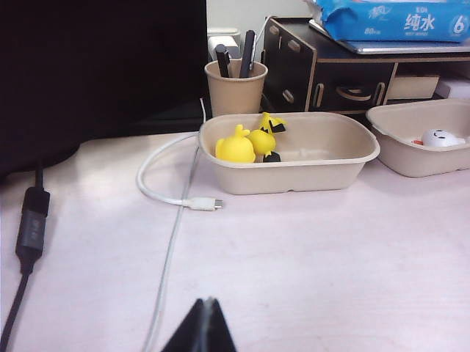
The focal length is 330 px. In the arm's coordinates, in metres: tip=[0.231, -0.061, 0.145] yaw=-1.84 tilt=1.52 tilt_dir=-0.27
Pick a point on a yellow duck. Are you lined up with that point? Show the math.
Yellow duck: at (233, 148)
Going straight down, the gripper lands: below the picture
Error right in the picture ≈ 0.001 m
Error up in the picture ≈ 0.236 m
Picture right, in the arm's axes = (cos(yaw), sin(yaw)) = (cos(-1.84), sin(-1.84)) = (-0.266, -0.964)
Picture up, in the arm's axes = (-sin(yaw), cos(yaw)) = (0.964, -0.266)
Move = error right × picture right + error up × picture up = 0.001 × (-0.266, -0.964) + 0.236 × (0.964, -0.266) = (0.227, -0.064) m
Target = tip + move = (0.231, -0.061) + (0.227, -0.064) = (0.458, -0.125) m
Length of the move = √(0.227² + (-0.064)²) = 0.236 m
Lined up (within 0.02 m)? 0.236 ≥ 0.02, so no
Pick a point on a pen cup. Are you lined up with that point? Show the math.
Pen cup: at (233, 95)
Going straight down, the gripper lands: below the picture
Error right in the picture ≈ -0.001 m
Error up in the picture ≈ 0.309 m
Picture right, in the arm's axes = (cos(yaw), sin(yaw)) = (cos(-1.84), sin(-1.84)) = (-0.266, -0.964)
Picture up, in the arm's axes = (-sin(yaw), cos(yaw)) = (0.964, -0.266)
Move = error right × picture right + error up × picture up = -0.001 × (-0.266, -0.964) + 0.309 × (0.964, -0.266) = (0.298, -0.081) m
Target = tip + move = (0.231, -0.061) + (0.298, -0.081) = (0.529, -0.142) m
Length of the move = √(0.298² + (-0.081)²) = 0.309 m
Lined up (within 0.02 m)? 0.309 ≥ 0.02, so no
